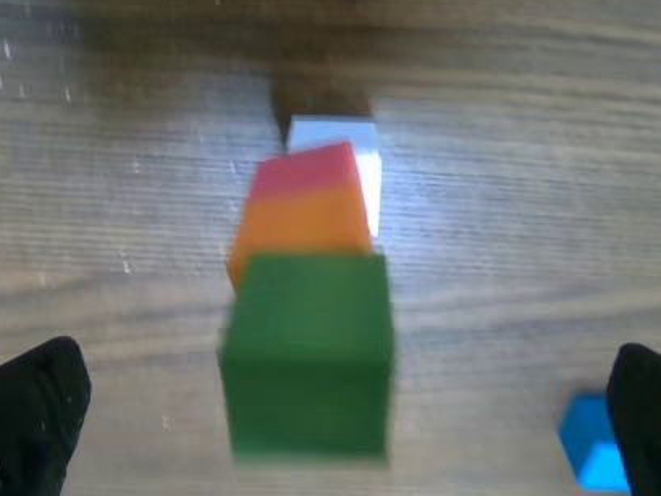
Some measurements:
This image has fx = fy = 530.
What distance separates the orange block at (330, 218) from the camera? 10.8 centimeters
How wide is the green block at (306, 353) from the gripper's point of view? 2.5 centimeters
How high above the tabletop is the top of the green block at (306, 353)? 10.5 centimeters
